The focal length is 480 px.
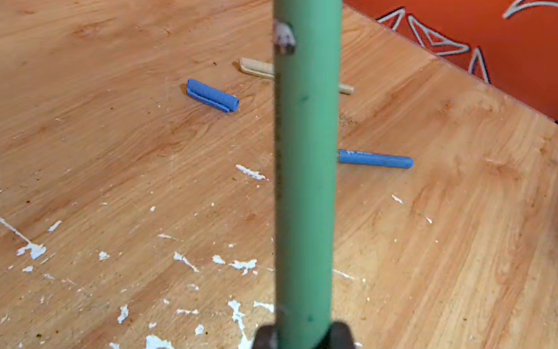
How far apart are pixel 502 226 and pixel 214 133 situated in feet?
0.943

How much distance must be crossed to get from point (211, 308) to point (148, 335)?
0.142 feet

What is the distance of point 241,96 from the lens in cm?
52.3

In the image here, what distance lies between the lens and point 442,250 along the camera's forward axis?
0.436 metres

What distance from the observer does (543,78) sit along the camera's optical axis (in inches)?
27.04

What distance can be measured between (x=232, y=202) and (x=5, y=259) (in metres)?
0.163

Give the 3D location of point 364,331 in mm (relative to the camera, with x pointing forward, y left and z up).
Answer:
(370, -62, -100)

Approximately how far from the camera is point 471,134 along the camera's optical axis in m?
0.563

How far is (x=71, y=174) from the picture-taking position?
40.7 cm

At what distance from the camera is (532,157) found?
0.558 metres

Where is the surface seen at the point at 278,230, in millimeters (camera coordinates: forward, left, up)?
(93, 0, -9)

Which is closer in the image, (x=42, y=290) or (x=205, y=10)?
(x=42, y=290)

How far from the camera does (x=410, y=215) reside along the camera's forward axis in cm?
45.6

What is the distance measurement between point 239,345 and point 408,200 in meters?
0.207

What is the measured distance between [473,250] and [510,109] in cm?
25.9

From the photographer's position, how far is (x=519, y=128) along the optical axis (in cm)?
59.5

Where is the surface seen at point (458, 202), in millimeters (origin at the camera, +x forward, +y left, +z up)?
(479, -176, -23)

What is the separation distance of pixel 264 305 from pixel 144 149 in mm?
169

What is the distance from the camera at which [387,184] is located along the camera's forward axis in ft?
1.567

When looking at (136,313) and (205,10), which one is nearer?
(136,313)
